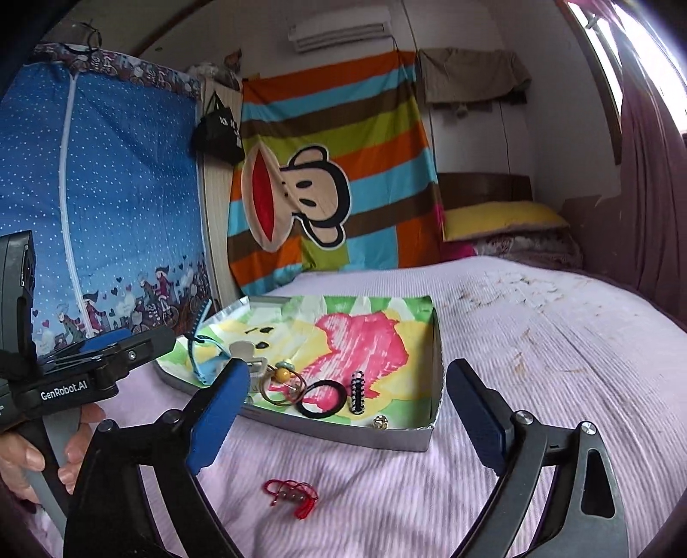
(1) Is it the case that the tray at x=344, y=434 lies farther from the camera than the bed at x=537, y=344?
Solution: no
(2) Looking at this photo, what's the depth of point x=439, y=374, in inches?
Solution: 9.8 in
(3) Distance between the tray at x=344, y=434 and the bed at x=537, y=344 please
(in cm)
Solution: 24.5 cm
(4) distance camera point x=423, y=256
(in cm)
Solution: 134.1 cm
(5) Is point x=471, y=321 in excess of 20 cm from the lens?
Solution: yes
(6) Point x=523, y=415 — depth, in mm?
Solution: 63 mm
